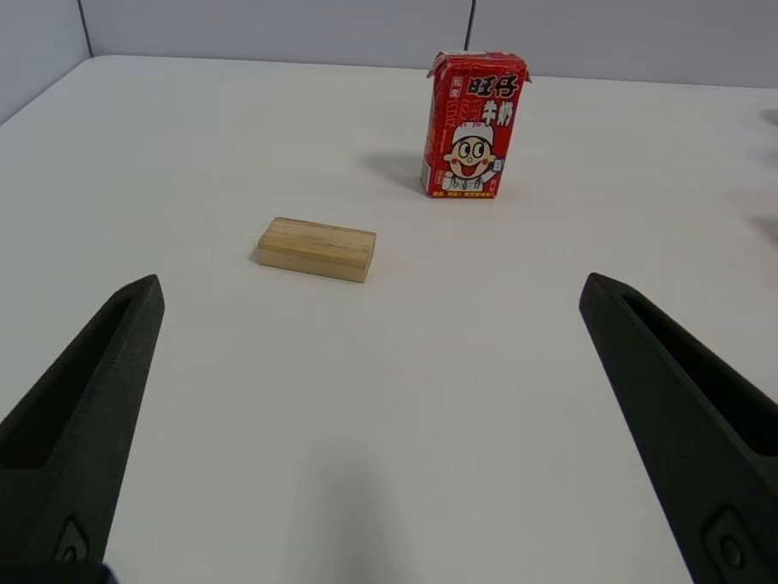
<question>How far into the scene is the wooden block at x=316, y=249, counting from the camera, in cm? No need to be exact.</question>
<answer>about 30 cm</answer>
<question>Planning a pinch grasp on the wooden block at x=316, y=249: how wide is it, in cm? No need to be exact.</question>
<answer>about 3 cm</answer>
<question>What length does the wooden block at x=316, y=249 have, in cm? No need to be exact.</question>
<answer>about 6 cm</answer>
